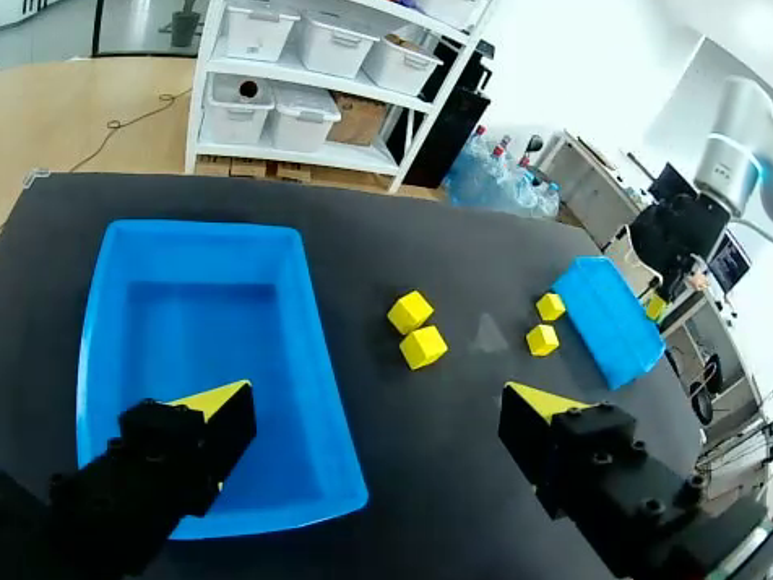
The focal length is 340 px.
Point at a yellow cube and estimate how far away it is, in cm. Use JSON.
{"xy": [423, 345], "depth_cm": 31.8}
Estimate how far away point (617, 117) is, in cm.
256.0
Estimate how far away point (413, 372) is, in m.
0.33
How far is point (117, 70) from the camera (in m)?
1.69
